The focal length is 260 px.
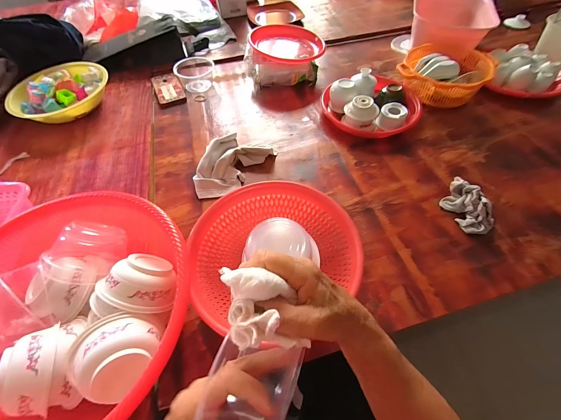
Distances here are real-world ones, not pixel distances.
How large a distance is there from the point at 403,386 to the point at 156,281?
321 mm

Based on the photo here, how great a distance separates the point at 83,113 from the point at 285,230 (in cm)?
68.6

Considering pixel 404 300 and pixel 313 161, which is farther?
pixel 313 161

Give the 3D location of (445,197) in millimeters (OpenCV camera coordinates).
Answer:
(335, -25, 536)

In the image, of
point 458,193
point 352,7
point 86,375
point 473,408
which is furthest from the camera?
point 352,7

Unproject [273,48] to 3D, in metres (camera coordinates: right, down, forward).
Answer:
(-0.021, -0.486, 0.794)

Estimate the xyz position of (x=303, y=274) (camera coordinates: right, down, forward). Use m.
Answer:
(0.019, 0.053, 0.218)

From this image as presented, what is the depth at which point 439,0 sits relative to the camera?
2.850 ft

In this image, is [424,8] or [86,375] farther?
[424,8]

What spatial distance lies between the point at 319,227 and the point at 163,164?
0.405 metres

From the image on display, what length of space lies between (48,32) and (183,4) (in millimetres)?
495

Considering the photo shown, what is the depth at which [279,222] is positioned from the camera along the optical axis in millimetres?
377

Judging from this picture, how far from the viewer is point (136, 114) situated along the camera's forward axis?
73.0 centimetres

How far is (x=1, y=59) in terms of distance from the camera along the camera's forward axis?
0.715 metres

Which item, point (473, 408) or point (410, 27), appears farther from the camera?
point (410, 27)

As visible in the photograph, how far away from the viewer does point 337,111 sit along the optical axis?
2.290 ft

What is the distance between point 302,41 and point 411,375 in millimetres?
864

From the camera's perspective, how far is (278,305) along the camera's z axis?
0.685 feet

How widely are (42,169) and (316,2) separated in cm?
117.4

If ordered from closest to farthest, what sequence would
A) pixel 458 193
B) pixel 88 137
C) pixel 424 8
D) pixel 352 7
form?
1. pixel 458 193
2. pixel 88 137
3. pixel 424 8
4. pixel 352 7

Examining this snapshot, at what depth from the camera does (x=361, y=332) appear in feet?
0.791

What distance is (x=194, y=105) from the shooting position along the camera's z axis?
0.745 m

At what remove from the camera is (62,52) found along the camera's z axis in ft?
2.637
